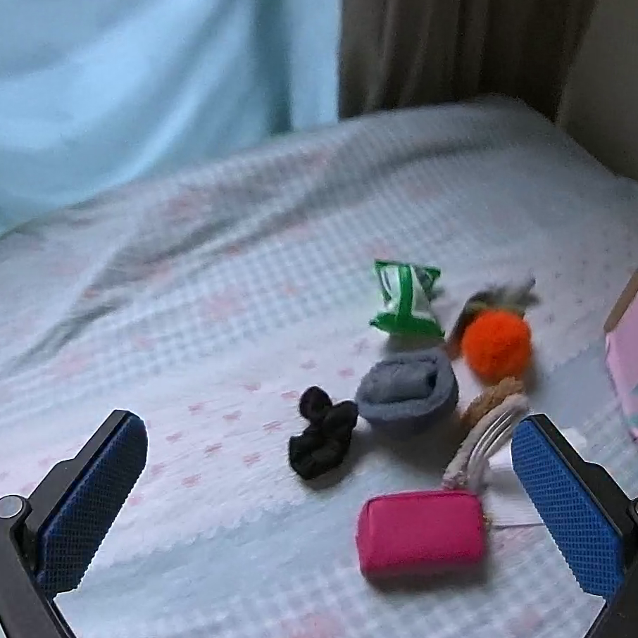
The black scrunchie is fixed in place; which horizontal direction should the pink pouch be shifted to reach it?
left
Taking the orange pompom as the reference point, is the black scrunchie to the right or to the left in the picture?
left
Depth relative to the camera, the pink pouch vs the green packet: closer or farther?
closer
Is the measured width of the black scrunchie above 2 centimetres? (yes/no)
yes
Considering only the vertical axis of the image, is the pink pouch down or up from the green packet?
down
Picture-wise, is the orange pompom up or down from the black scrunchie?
up
